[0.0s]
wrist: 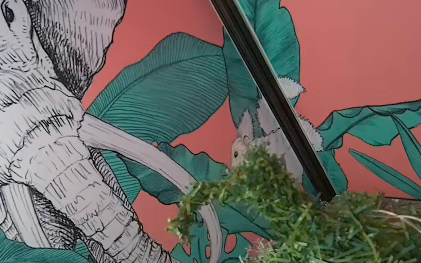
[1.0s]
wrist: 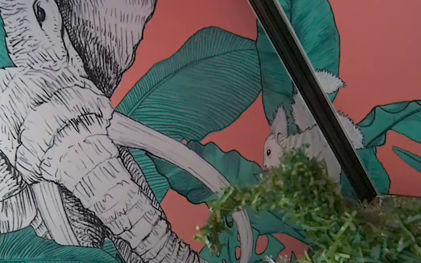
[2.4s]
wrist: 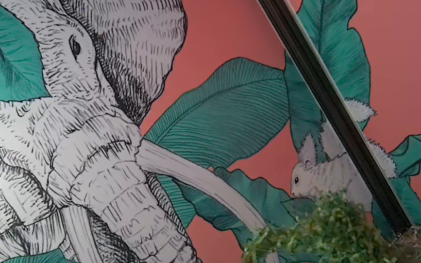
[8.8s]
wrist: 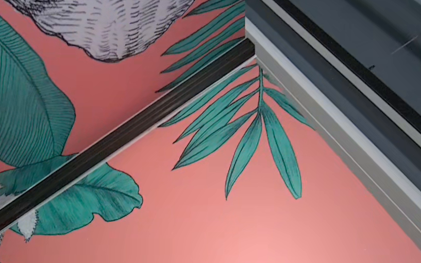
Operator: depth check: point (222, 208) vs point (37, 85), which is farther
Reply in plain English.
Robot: Point (222, 208) is further.
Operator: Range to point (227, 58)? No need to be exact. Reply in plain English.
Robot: About 87 cm.
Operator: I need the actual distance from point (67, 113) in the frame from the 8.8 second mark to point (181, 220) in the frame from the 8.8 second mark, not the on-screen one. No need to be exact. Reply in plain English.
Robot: ~32 cm
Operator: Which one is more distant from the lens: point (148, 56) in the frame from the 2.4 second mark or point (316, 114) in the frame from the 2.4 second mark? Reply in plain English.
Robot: I'd go with point (316, 114) in the frame from the 2.4 second mark.
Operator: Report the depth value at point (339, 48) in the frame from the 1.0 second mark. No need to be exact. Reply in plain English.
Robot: It's 79 cm away.
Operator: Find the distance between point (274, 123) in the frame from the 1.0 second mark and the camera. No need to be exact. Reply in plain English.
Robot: The camera is 85 cm from point (274, 123) in the frame from the 1.0 second mark.
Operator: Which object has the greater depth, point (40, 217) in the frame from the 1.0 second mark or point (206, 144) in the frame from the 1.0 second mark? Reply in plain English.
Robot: Point (206, 144) in the frame from the 1.0 second mark, by depth.
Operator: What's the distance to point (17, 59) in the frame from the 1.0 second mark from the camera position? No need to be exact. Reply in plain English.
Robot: The depth is 64 cm.
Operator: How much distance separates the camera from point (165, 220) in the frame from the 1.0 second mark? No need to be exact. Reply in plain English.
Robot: I'd say 73 cm.
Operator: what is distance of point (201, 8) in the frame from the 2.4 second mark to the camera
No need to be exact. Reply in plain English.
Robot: That's 80 cm.
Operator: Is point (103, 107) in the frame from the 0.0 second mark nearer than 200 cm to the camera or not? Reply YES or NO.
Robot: YES
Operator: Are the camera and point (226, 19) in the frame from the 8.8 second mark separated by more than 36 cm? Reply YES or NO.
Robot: YES
